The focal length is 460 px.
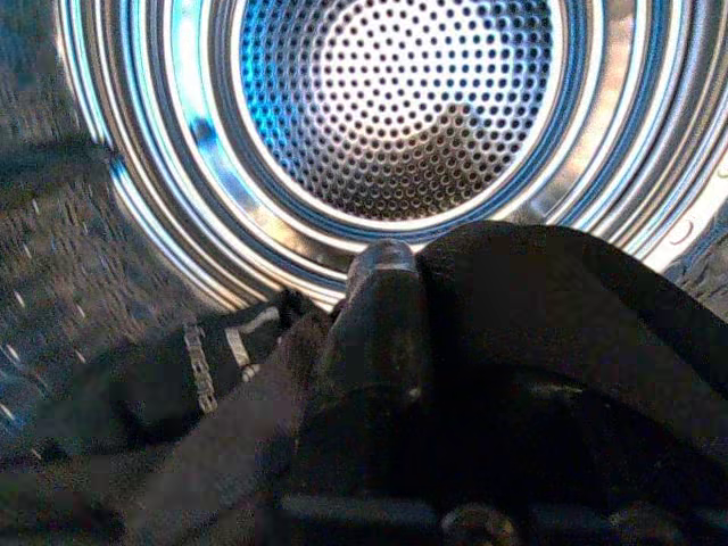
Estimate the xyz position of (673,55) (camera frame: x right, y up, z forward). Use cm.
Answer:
(24.8, 16.8, 36.4)

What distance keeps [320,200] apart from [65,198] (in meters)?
0.26

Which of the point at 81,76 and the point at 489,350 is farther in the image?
the point at 81,76

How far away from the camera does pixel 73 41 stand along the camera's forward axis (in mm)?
442

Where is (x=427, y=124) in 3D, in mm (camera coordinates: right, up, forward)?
(67, 147, 480)

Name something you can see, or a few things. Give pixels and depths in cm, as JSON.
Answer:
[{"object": "black garment", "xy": [535, 320], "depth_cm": 7.3}]

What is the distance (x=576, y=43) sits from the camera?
1.352 feet

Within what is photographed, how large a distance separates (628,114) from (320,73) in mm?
302

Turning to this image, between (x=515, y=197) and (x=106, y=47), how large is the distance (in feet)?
1.42

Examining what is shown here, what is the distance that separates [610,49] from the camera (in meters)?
0.39

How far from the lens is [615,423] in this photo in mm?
62

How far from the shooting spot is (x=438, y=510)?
6.2 cm

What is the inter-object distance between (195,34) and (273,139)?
0.13 meters

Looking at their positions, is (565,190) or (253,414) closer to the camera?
(253,414)

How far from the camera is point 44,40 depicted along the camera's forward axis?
43.0 centimetres

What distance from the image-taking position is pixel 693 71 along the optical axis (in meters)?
0.36

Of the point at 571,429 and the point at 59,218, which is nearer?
the point at 571,429

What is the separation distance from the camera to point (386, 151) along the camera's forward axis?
0.50 m
